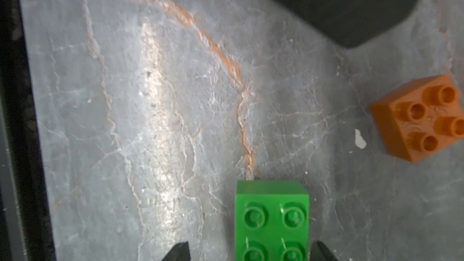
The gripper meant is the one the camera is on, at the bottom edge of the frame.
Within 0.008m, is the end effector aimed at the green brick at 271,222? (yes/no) no
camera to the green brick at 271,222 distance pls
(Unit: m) about 0.090m
